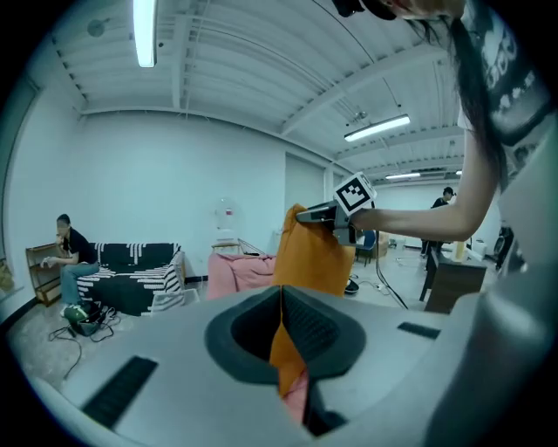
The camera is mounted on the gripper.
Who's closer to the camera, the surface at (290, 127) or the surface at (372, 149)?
the surface at (290, 127)

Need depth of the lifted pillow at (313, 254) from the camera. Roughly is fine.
about 0.3 metres

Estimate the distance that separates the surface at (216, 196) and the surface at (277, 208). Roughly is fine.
about 1.1 metres

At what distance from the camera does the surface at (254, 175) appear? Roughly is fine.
about 2.2 metres

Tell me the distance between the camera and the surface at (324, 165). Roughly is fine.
about 3.4 metres

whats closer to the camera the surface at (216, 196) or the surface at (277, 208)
the surface at (216, 196)

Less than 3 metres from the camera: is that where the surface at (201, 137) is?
yes

